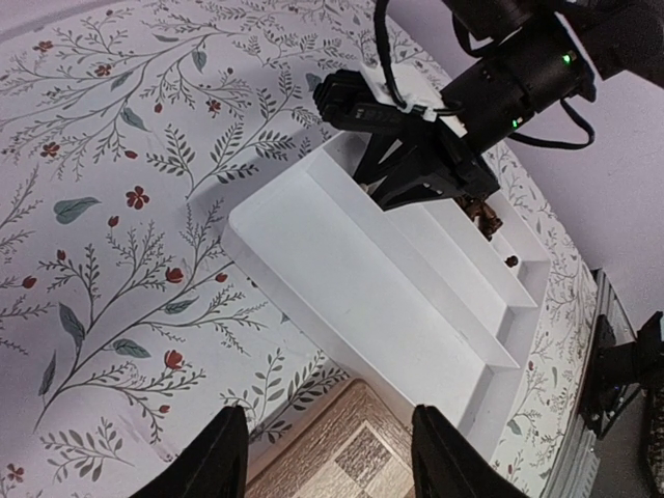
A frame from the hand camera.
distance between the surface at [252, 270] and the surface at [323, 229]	71 millimetres
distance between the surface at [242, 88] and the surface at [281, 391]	253 millimetres
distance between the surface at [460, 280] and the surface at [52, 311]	331 millimetres
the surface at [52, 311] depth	164 millimetres
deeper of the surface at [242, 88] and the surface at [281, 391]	the surface at [242, 88]
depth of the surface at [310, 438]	185 millimetres
